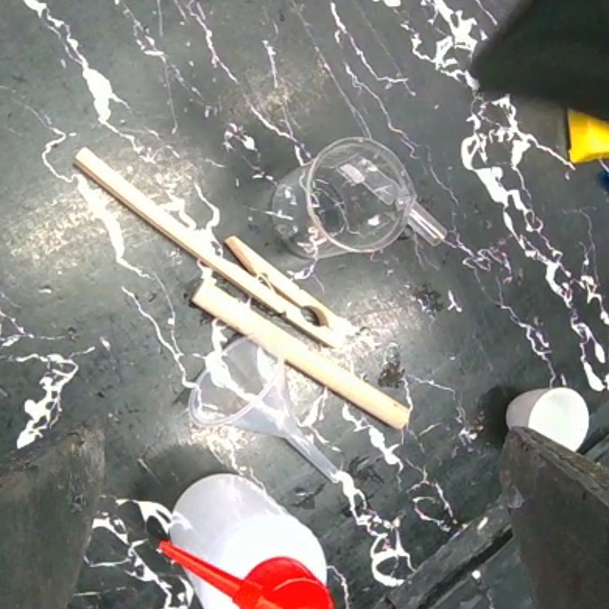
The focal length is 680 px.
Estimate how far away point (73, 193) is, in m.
0.356
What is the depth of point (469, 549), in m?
0.457
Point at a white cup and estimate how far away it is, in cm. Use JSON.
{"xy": [549, 410], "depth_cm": 42.6}
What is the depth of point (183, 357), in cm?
38.1
